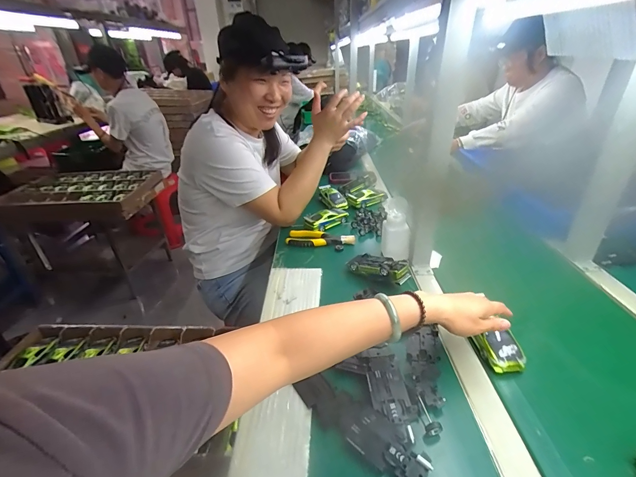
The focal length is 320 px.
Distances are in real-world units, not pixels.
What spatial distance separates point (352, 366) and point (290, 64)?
63.3cm

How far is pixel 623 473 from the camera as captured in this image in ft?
1.146

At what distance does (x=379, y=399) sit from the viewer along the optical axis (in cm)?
41.1

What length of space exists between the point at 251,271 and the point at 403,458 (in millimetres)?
670

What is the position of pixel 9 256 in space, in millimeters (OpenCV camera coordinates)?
(-1635, 94, 1683)

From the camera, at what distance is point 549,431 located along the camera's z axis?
1.280 ft

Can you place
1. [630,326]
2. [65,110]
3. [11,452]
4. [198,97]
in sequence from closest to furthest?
[11,452], [630,326], [65,110], [198,97]

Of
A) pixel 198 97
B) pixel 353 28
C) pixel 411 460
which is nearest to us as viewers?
pixel 411 460

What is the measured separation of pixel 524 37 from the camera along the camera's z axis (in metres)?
1.188

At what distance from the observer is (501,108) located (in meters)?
1.500

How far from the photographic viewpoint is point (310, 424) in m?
0.400

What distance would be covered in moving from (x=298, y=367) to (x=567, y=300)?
2.122 feet

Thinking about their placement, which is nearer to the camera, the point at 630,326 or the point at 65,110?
the point at 630,326

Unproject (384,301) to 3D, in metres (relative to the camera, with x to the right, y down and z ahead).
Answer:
(0.084, 0.081, 0.407)

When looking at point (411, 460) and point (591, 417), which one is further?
point (591, 417)

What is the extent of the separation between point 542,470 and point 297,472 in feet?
0.896

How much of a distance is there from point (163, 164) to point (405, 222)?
1.937 m

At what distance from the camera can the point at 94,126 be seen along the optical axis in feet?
6.715

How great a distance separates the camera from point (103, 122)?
7.302 ft

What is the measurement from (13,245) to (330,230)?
1875 millimetres

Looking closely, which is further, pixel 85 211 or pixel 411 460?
pixel 85 211

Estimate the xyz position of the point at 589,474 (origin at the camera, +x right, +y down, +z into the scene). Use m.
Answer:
(0.297, 0.259, 0.348)

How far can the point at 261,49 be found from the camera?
74.5cm
